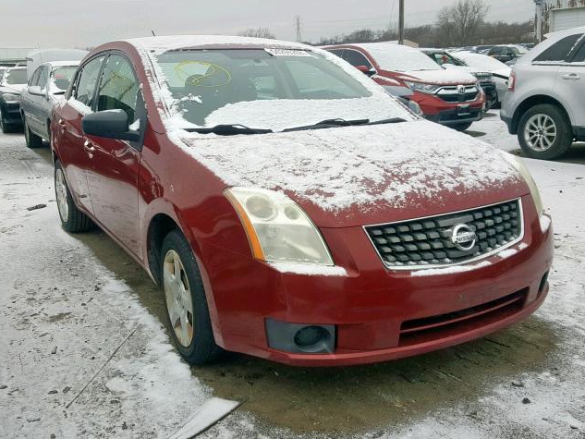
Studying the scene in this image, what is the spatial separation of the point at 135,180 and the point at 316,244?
1397 mm

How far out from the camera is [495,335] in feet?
10.8

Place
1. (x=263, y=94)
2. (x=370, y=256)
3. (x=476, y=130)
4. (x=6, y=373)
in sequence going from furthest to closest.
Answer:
(x=476, y=130) → (x=263, y=94) → (x=6, y=373) → (x=370, y=256)

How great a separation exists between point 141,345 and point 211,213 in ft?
3.36

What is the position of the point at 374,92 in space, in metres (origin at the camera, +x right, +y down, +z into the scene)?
(0.55, -0.84, 4.12)

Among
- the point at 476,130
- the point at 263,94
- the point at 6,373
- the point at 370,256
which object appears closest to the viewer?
the point at 370,256

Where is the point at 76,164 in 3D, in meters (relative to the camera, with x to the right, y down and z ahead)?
(-1.64, -0.41, 4.67)

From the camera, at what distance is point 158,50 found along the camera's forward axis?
3.81 metres

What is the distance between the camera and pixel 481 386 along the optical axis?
9.12 ft

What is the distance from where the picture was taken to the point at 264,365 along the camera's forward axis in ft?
9.90

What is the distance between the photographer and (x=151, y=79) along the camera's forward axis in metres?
3.53

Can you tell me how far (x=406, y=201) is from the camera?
2.55 m

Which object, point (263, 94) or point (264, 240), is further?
point (263, 94)

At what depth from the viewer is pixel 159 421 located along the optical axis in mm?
2571

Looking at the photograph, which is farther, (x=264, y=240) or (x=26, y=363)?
(x=26, y=363)

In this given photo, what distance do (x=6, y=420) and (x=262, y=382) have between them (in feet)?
3.63

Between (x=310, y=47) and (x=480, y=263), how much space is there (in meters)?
2.49

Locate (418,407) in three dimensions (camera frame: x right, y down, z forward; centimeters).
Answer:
(53, 80, 263)

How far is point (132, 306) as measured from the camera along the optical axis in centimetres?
380

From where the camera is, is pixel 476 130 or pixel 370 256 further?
pixel 476 130

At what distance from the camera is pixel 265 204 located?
99.6 inches

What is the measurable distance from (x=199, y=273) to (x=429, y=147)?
4.34ft

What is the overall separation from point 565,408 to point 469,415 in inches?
16.2
